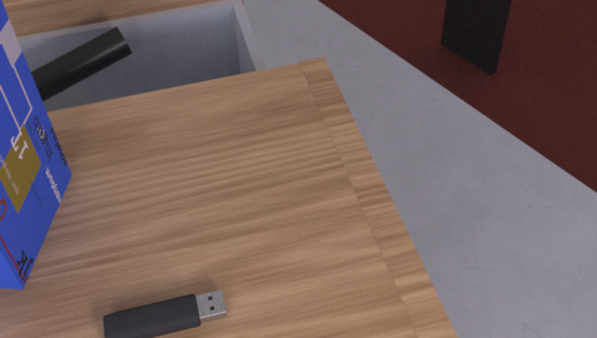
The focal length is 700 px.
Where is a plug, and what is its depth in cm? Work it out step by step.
Location: (165, 316)
Edge pixels: (104, 331), (224, 303)
Apparent size = √((224 - 104)² + (331 - 303)²) = 123 px
Real size ≈ 5.2 cm
Distance = focal length × real size / apparent size = 700 × 5.2 / 123 = 29.6 cm
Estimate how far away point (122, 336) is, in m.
0.30
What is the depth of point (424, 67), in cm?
239.1
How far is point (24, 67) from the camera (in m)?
0.32
